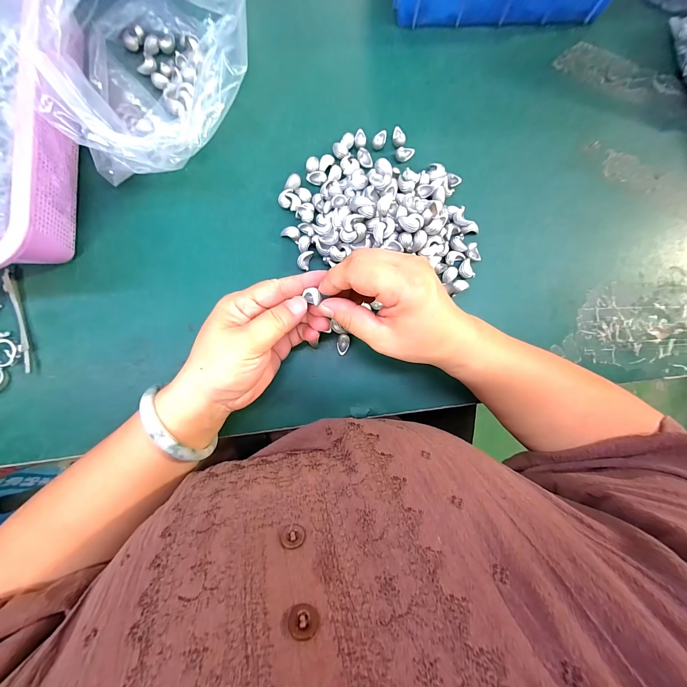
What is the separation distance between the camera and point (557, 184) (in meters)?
0.31

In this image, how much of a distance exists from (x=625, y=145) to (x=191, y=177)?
458mm

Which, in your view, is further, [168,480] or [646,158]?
[646,158]

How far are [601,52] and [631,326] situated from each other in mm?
296

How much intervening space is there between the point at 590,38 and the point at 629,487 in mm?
448

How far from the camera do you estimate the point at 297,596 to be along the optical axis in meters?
0.14

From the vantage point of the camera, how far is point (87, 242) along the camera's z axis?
29.2cm

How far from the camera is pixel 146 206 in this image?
0.973ft

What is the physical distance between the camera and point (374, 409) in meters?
0.29

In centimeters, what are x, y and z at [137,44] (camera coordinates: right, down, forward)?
(-21.1, -30.7, 30.2)

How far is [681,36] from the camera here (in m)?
0.31

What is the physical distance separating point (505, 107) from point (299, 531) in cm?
43.2

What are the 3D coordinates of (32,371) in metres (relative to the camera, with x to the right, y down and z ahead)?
(-0.294, 0.027, 0.279)

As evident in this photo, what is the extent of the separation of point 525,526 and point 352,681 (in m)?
0.10

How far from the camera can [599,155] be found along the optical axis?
313 mm

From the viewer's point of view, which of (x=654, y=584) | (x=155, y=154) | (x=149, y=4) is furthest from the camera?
(x=149, y=4)

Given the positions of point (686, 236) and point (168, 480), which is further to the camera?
point (686, 236)

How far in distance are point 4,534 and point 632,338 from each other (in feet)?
1.79

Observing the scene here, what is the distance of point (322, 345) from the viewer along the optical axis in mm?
291

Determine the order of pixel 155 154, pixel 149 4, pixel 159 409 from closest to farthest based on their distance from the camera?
1. pixel 159 409
2. pixel 155 154
3. pixel 149 4

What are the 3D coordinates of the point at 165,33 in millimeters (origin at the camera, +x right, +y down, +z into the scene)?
(-182, -318, 302)

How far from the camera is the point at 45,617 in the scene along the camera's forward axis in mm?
161

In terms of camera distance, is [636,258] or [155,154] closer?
[155,154]
